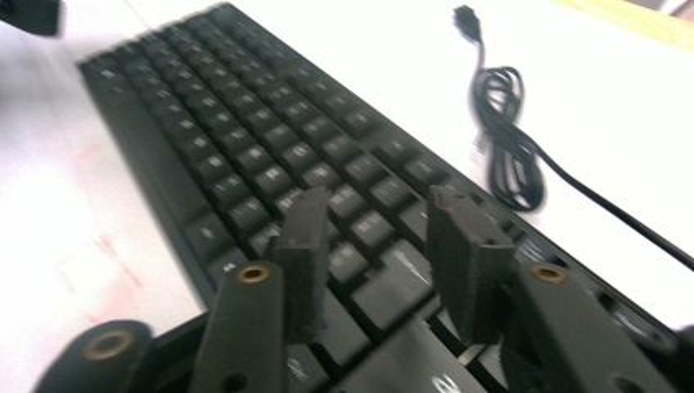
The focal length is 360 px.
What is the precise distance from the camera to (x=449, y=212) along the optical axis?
85 millimetres

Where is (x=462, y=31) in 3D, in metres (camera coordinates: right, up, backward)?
(0.095, 0.134, -0.289)

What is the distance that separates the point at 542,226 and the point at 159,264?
0.189 meters

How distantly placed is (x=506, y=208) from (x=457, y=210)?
0.276 ft

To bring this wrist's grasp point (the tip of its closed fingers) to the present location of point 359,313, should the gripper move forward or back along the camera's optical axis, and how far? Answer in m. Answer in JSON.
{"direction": "forward", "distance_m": 0.022}

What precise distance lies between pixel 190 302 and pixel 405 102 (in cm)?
17.4

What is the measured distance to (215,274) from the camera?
147mm

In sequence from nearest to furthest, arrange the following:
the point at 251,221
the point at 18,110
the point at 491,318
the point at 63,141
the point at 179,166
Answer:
1. the point at 491,318
2. the point at 251,221
3. the point at 179,166
4. the point at 63,141
5. the point at 18,110

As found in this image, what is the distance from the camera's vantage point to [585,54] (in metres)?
0.265

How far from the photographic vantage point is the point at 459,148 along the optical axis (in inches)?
8.30

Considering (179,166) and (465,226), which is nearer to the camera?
(465,226)

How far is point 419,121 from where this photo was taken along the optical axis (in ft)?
0.741

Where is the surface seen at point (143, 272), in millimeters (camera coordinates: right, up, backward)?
(-97, -37, -169)

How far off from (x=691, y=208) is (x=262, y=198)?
0.216m

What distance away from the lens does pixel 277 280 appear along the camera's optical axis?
0.070 m

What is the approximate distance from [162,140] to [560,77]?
264 mm

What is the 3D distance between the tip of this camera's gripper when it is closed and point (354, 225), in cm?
4.3

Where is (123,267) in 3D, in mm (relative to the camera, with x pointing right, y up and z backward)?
(-108, -35, -171)

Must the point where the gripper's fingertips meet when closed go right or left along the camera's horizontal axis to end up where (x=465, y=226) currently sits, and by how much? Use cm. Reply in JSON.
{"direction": "right", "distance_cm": 1.7}

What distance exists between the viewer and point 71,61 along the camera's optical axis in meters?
0.284

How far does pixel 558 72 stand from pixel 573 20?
82 mm

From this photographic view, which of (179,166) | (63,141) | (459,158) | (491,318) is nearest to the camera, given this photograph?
(491,318)

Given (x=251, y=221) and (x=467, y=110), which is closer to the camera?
(x=251, y=221)

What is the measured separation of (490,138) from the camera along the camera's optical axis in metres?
0.211

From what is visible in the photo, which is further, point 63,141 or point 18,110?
point 18,110

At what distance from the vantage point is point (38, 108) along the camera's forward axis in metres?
0.249

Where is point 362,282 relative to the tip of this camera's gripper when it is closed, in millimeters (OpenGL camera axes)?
(-2, -28, -30)
